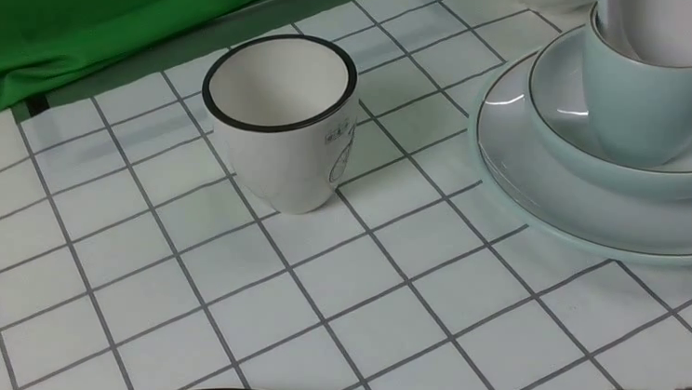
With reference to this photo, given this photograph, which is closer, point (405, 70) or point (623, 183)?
point (623, 183)

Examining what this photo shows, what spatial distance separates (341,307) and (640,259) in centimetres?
14.3

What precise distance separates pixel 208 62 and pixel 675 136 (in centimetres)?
29.2

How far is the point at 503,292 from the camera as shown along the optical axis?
40.9cm

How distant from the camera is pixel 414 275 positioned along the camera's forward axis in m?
0.42

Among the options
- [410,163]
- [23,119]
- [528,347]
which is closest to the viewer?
[528,347]

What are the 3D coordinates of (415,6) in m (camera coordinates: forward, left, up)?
(0.580, -0.047, 0.128)

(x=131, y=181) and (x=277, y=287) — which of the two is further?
(x=131, y=181)

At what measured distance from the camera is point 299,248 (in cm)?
43.8

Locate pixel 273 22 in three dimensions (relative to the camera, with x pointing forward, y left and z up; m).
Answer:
(0.578, 0.049, 0.117)

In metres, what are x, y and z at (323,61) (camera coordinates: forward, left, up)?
(0.434, 0.012, 0.068)

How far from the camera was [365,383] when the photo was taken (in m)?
0.38

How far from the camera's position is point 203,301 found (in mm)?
418

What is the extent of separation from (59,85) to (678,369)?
402mm

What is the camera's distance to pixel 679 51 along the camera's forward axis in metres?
0.43

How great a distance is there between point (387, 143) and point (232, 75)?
105mm

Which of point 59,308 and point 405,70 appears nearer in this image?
point 59,308

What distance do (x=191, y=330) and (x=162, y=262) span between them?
1.93 inches

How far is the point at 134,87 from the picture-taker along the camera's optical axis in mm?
542

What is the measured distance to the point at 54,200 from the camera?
0.48m

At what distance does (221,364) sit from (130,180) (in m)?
0.14

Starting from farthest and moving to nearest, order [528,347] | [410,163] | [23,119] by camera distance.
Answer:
[23,119] → [410,163] → [528,347]

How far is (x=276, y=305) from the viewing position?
413 mm
